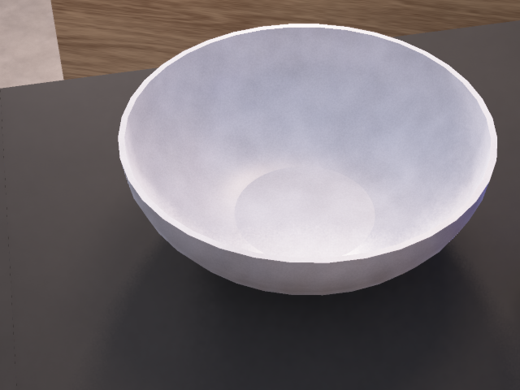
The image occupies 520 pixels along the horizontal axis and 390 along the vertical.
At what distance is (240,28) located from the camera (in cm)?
120.5

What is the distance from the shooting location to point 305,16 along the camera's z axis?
3.862 ft

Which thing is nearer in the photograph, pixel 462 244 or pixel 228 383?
pixel 228 383

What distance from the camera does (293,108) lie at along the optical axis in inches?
22.84

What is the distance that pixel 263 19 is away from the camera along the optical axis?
1.191 metres

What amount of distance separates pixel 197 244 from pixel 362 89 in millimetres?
167

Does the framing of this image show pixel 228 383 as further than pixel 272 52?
No

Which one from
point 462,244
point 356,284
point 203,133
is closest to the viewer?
point 356,284

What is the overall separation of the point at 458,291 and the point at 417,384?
0.200 feet

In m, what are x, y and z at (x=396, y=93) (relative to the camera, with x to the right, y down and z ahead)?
(0.073, -0.054, 0.565)

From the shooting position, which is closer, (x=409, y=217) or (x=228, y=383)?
(x=228, y=383)

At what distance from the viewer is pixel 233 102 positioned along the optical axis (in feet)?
1.881

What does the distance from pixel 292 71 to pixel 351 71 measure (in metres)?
0.032

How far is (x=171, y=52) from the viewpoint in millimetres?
1248

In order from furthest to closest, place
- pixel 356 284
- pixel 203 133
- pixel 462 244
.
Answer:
pixel 203 133 > pixel 462 244 > pixel 356 284

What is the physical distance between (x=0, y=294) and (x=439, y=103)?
24.0 centimetres

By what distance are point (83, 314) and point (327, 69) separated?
0.191m

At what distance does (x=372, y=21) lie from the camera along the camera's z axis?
1163 mm

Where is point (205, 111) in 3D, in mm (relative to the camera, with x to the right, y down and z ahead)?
(-29, -45, 565)

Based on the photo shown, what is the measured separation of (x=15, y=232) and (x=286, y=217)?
13.8cm

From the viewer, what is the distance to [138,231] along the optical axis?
1.761 ft

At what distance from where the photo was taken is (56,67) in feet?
9.577

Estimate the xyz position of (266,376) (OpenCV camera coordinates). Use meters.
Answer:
(0.003, 0.080, 0.468)
